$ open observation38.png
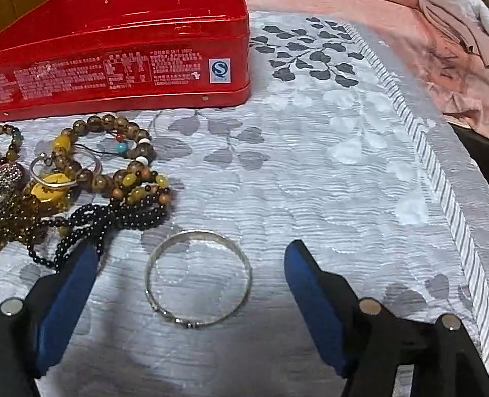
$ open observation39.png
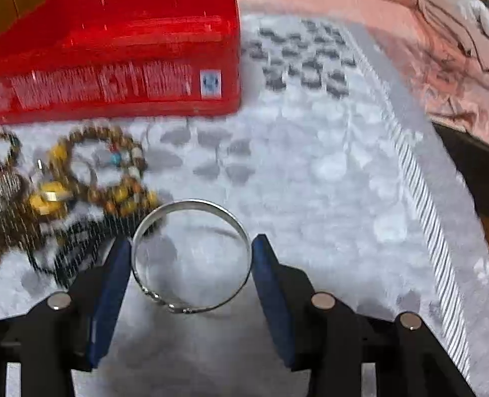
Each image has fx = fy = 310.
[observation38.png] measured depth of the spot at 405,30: 59.1 centimeters
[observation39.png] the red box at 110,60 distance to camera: 18.3 centimeters
